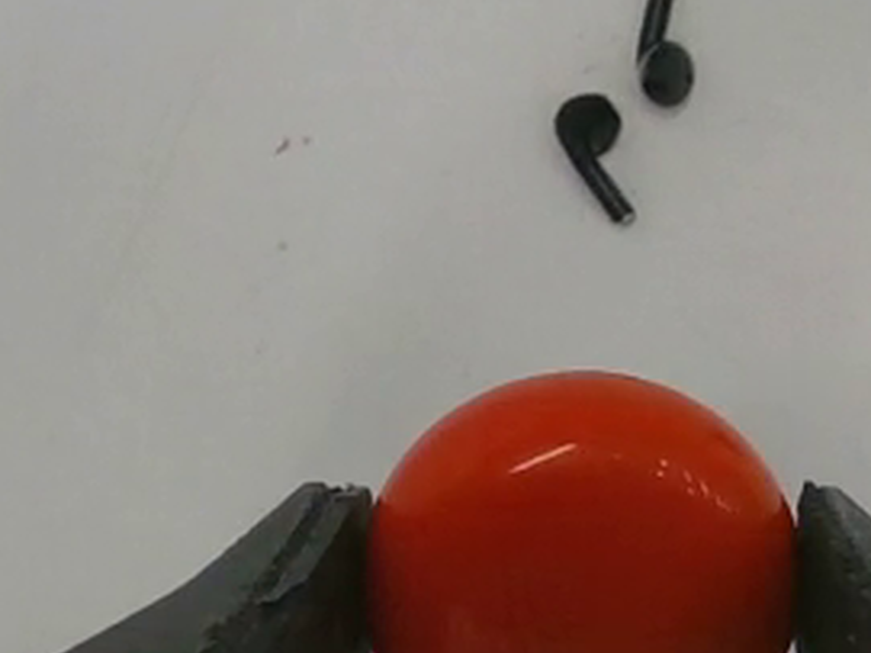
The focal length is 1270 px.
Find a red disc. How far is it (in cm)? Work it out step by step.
Location: (586, 574)
Edge pixels: (371, 575), (792, 575)
Size in pixels = 792 − 371 = 421 px
Physical size ≈ 4.7 cm
Depth = focal length × physical size ÷ size in pixels = 1270 × 4.7 ÷ 421 = 14.2 cm
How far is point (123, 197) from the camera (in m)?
0.368
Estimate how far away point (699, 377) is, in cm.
29.9
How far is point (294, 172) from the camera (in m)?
0.346
